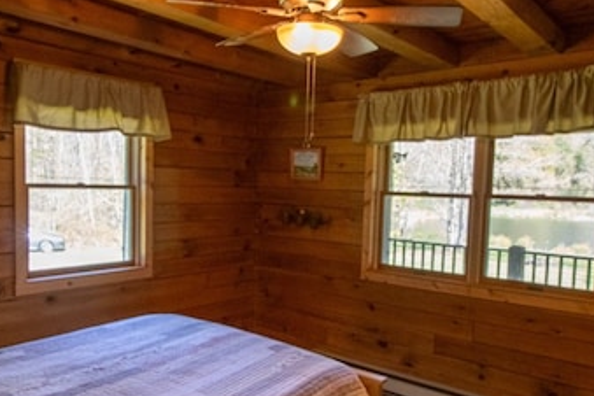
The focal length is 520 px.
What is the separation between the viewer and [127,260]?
3.57m

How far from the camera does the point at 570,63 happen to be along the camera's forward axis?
3116mm

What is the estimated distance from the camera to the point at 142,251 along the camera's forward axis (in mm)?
3590

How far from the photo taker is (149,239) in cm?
362

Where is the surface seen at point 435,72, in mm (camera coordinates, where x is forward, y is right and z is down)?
(3583, 913, -827)

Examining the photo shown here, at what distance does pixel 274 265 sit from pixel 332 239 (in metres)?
0.64

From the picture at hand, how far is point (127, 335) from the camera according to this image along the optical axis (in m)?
2.73

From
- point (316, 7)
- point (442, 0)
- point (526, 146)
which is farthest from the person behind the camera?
point (526, 146)

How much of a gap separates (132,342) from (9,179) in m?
1.18

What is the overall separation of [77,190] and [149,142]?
0.60 m

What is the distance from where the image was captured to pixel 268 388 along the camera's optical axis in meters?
2.10

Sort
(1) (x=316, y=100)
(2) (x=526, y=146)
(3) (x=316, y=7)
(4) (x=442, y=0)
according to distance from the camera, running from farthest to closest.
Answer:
(1) (x=316, y=100), (2) (x=526, y=146), (4) (x=442, y=0), (3) (x=316, y=7)

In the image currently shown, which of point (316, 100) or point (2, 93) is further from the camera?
point (316, 100)

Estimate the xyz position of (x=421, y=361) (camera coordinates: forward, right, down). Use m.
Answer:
(3.58, 0.85, 1.14)

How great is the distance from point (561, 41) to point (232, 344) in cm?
248

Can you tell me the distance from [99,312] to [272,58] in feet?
6.95

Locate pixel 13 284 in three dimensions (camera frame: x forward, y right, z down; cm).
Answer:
(289, -165, 50)

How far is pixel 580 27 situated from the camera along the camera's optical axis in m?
3.07

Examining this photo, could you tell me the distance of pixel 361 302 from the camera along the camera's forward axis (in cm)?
386

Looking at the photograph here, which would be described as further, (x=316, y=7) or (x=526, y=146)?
(x=526, y=146)

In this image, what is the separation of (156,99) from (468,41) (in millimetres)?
2052

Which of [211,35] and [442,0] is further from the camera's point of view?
[211,35]

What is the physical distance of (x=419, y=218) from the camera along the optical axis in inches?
146
